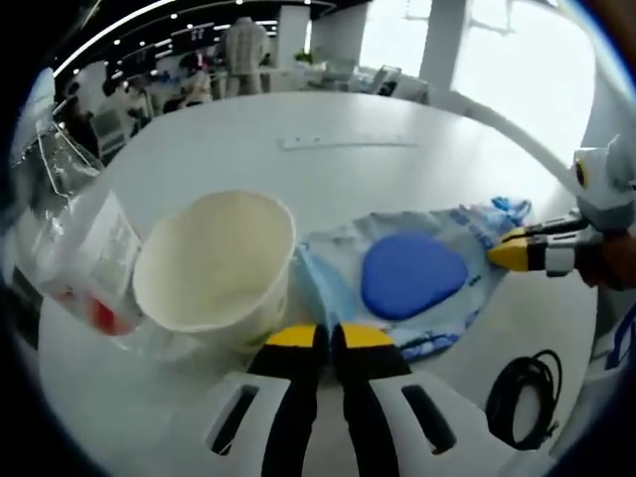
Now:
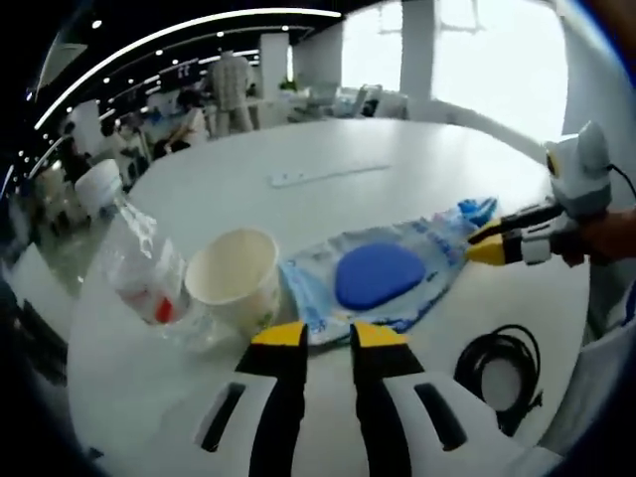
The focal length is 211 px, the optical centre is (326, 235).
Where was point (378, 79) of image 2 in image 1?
[397, 62]
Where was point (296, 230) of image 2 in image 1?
[309, 201]
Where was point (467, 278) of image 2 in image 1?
[502, 287]
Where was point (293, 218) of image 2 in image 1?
[305, 186]
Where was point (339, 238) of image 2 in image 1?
[366, 220]
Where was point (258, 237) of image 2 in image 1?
[263, 204]
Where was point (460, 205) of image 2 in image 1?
[493, 201]
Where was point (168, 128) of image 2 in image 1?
[173, 89]
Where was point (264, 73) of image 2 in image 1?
[281, 43]
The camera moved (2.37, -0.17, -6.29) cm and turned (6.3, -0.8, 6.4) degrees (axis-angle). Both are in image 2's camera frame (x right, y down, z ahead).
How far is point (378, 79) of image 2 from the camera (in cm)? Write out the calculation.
In image 1: (397, 62)
Lens distortion: too large to triangulate
Depth by eye ≈ 276.3 cm
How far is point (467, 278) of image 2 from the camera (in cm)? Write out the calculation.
In image 1: (502, 287)
Lens distortion: too large to triangulate
Depth by eye ≈ 22.3 cm
